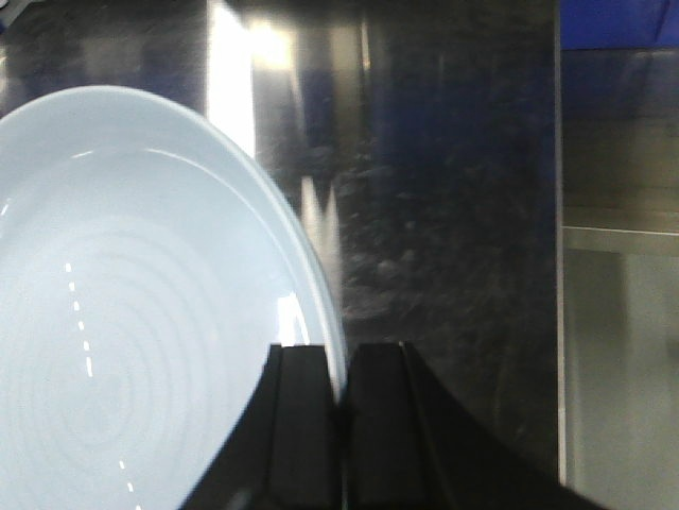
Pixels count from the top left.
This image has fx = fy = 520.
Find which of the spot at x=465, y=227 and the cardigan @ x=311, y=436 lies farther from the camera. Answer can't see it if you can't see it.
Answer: can't see it
How much farther from the viewer is the spot at x=308, y=117 than the spot at x=42, y=145 (mm)? Number only.
Answer: 206
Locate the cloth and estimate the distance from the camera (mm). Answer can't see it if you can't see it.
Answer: can't see it
Which object, the spot at x=430, y=96 or the spot at x=194, y=239, has more distance to the camera?
Answer: spot at x=430, y=96
What's the 3D distance the plates @ x=138, y=318 to the spot at x=220, y=360 (mm)? Number only. Answer can't see it if you can't see it.
Answer: 31
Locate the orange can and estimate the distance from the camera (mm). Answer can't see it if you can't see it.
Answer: can't see it
